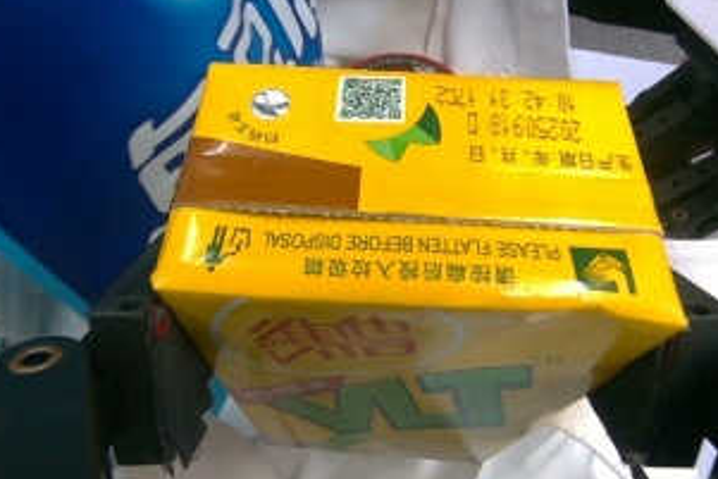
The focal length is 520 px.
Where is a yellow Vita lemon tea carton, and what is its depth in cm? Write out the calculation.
Location: (413, 284)
Opposite edges: (164, 252), (671, 277)
Apparent span = √((671 - 164)² + (277 - 252)²) = 508 px
Real span ≈ 6.6 cm
Depth = focal length · real span / apparent span = 520 · 6.6 / 508 = 6.8 cm
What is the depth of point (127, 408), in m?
0.07
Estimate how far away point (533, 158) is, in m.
0.07
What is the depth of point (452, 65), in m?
0.26
